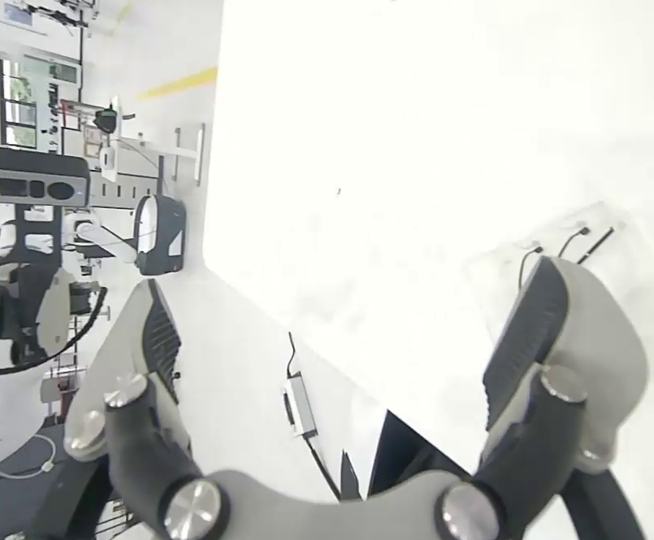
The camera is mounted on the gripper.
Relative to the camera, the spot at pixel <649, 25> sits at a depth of 19.9 centimetres.
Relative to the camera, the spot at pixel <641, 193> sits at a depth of 20.7 centimetres.
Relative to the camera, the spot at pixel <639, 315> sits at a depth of 21.0 centimetres.
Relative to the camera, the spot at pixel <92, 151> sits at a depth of 271.9 centimetres.
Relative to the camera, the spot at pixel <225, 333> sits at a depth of 248.4 centimetres.
